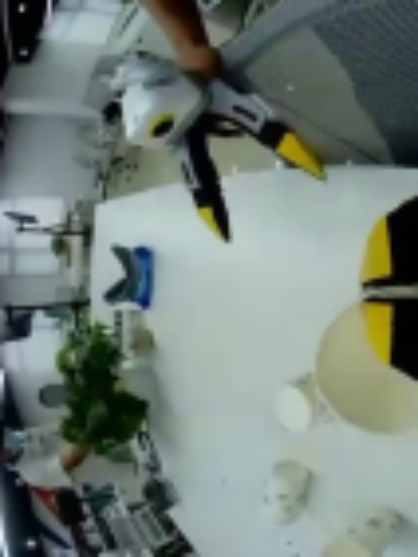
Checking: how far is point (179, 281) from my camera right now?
618 mm

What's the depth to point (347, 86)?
196 mm

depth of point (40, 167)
4332 mm

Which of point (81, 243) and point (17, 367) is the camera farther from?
point (17, 367)

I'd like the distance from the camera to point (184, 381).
606 mm

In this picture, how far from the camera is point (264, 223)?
388 mm

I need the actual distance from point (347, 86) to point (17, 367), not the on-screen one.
6625 mm

